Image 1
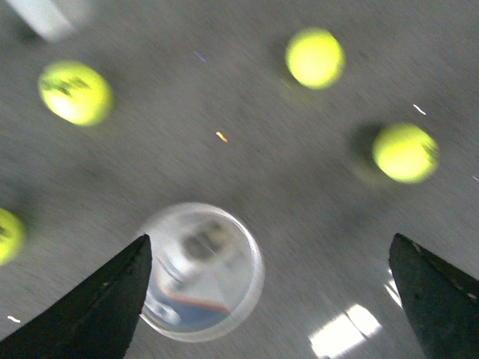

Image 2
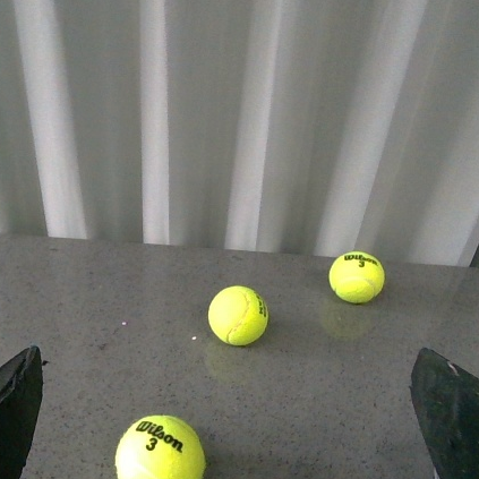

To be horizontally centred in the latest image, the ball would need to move right.
